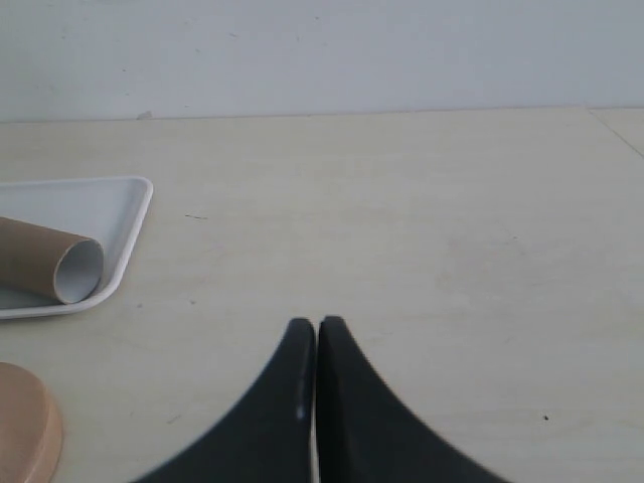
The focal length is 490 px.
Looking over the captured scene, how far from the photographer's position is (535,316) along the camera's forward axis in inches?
14.16

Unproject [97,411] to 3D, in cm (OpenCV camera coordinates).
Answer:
(-13.7, 11.6, 30.7)

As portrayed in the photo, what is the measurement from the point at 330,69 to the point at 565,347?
43.4cm

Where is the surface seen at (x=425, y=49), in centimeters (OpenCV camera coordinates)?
(13.0, -21.3, 61.9)

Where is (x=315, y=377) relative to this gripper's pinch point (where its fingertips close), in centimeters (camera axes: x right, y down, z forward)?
(0.0, -0.2, -2.5)

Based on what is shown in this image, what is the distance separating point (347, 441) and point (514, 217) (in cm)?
43.0

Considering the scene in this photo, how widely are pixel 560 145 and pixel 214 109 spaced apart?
1.416 ft

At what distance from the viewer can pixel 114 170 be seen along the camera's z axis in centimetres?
55.9

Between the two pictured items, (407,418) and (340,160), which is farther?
(340,160)

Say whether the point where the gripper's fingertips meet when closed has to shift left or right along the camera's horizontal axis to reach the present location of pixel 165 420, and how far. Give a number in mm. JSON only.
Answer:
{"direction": "left", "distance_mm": 92}

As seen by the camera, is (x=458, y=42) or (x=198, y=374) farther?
(x=458, y=42)

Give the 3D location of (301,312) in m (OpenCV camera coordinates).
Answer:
(-0.014, 0.068, 0.368)

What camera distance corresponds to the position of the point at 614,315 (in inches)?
14.11

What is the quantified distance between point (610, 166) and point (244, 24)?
44.3 centimetres

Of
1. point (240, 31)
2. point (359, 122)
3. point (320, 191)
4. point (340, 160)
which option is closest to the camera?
point (320, 191)

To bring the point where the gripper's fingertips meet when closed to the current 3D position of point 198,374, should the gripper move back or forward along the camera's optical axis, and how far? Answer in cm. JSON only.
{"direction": "forward", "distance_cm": 20.6}

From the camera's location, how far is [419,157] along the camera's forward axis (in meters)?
0.562

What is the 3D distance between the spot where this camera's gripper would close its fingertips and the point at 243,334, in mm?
244

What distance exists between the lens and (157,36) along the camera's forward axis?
606 millimetres

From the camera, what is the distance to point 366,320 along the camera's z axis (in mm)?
360

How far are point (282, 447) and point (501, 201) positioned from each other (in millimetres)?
456

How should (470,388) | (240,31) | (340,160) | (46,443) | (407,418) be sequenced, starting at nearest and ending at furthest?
(407,418) → (46,443) → (470,388) → (340,160) → (240,31)

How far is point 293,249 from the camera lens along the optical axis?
1.417 ft

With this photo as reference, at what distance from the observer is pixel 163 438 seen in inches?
11.42

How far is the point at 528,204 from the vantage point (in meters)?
0.478

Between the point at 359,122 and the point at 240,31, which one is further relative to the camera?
the point at 359,122

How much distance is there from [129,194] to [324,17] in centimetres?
30.7
